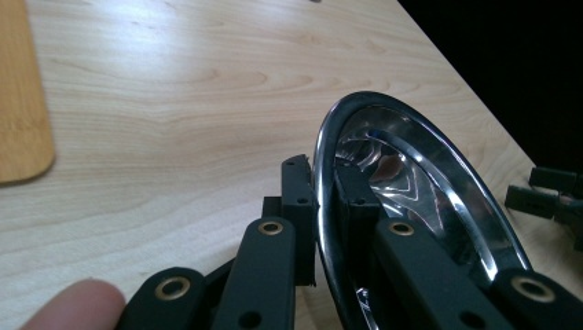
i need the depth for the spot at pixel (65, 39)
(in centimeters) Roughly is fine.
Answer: Approximately 18 centimeters.
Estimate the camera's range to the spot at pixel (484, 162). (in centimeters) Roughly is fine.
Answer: I'd estimate 35 centimeters.
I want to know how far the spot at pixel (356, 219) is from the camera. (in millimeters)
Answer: The spot at pixel (356, 219) sits about 80 millimeters away.
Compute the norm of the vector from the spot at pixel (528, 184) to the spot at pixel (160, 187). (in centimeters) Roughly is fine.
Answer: It's about 42 centimeters.
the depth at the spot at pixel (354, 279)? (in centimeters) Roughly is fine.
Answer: I'd estimate 8 centimeters.
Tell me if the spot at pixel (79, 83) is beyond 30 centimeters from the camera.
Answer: no
